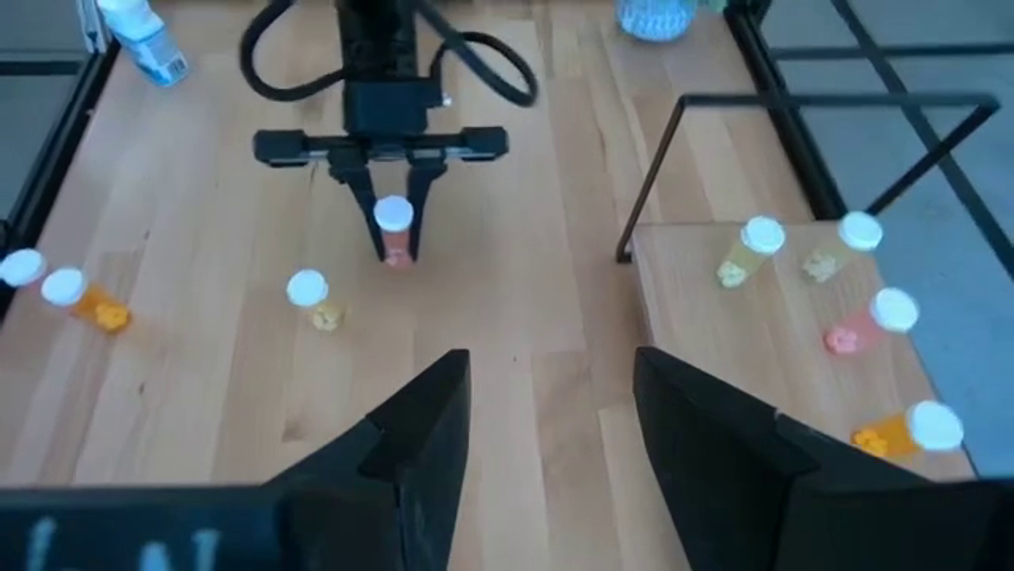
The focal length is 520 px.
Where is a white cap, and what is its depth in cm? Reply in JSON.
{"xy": [935, 427], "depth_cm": 28.6}
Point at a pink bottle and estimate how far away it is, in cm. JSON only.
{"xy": [889, 316], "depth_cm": 32.2}
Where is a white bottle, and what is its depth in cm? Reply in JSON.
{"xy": [138, 29], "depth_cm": 49.3}
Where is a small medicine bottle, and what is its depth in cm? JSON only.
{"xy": [68, 292], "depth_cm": 35.9}
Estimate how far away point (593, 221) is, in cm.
47.9
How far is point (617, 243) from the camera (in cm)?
46.7
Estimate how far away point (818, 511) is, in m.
0.053
